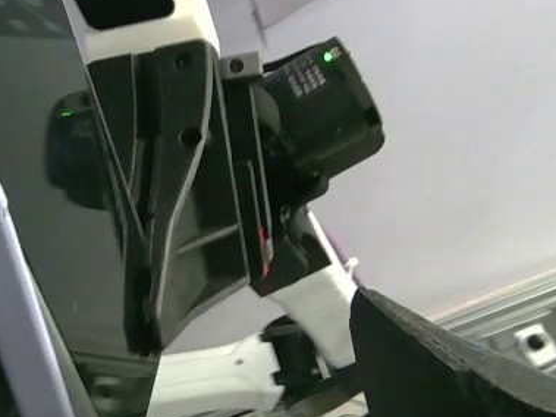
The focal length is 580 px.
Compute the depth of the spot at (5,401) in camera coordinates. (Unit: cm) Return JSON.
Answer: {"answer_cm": 11.8}
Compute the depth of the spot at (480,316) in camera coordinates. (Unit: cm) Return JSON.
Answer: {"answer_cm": 84.1}
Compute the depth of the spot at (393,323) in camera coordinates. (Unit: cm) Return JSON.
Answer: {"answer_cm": 12.2}
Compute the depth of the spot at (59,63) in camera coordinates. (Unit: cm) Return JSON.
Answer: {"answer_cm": 13.9}
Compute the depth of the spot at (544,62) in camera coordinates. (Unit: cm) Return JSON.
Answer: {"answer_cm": 74.9}
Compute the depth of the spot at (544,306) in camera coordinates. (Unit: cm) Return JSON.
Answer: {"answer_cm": 84.6}
